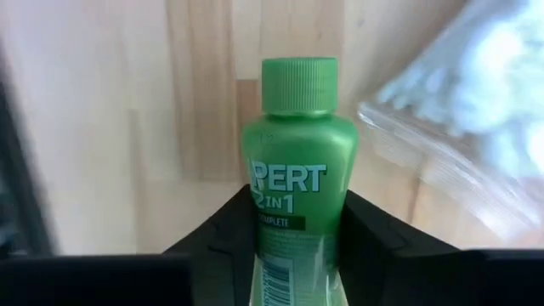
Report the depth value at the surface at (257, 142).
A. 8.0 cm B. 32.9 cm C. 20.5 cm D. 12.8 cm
A.
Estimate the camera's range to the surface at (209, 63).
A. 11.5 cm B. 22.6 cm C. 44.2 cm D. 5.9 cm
A.
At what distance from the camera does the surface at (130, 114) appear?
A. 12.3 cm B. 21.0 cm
A.
